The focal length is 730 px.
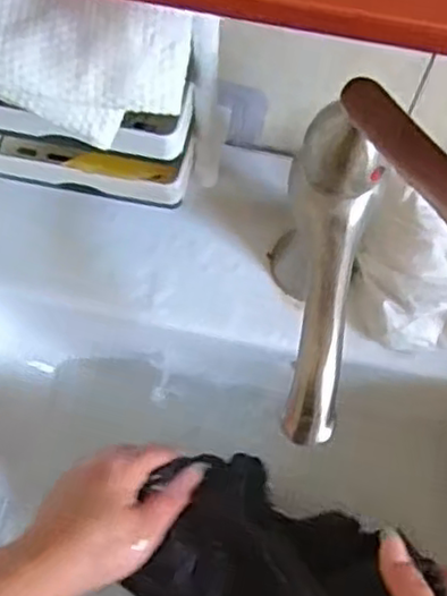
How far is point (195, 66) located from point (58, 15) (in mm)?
78

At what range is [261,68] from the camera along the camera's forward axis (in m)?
0.442

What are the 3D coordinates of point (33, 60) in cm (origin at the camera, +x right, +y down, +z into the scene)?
(-7.9, -9.7, 32.0)

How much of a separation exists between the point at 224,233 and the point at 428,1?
27.2 centimetres

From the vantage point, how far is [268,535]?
1.447 feet

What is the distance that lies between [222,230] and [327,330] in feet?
0.570

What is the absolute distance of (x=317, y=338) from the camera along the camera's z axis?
363mm

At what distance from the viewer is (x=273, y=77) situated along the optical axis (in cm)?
44.5

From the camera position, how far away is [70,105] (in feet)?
1.076

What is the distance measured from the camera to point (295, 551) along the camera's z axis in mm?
435

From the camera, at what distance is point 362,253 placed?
48.4 cm

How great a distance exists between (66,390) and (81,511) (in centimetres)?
18.0

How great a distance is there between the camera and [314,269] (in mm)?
383

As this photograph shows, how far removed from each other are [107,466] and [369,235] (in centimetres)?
21.8

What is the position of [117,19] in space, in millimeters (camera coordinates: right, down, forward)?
(-43, -109, 312)

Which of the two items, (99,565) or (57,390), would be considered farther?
(57,390)

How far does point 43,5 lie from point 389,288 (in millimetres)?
254

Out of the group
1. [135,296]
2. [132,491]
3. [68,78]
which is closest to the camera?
[68,78]

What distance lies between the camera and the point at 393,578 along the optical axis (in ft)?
1.299

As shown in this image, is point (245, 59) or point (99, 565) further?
point (245, 59)

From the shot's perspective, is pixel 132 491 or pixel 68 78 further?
pixel 132 491

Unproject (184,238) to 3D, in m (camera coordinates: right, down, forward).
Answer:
(-0.027, -0.039, 0.515)

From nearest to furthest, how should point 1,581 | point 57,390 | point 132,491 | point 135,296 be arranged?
point 1,581
point 132,491
point 135,296
point 57,390
